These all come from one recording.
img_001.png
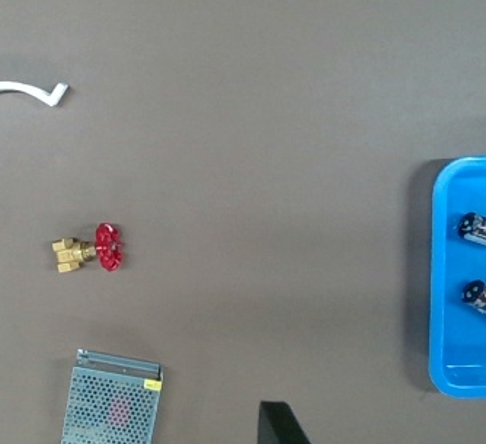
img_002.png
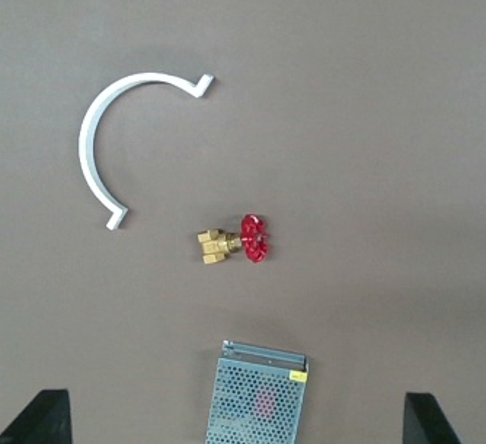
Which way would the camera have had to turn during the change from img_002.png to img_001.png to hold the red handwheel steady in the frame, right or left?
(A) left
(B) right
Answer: (A) left
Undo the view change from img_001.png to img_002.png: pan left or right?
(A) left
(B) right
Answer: (B) right
